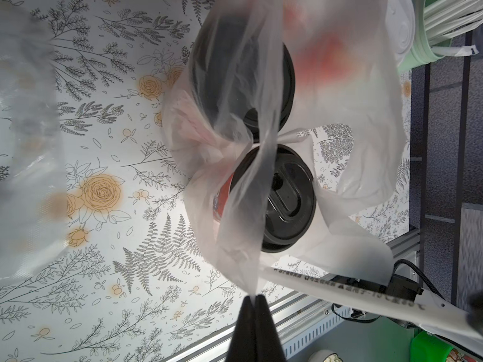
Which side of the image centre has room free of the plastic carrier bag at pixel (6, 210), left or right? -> right
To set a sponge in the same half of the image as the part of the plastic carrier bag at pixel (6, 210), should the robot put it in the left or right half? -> left
